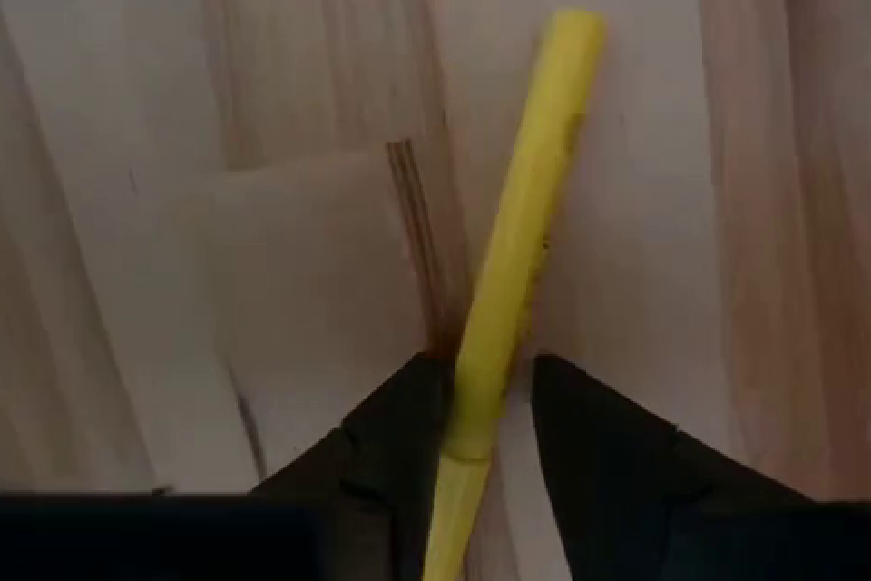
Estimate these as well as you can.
(1) what correction lines the end effector up with the yellow pencil at pixel (516, 242)? horizontal and vertical
Solution: right by 1 millimeter / up by 30 millimeters
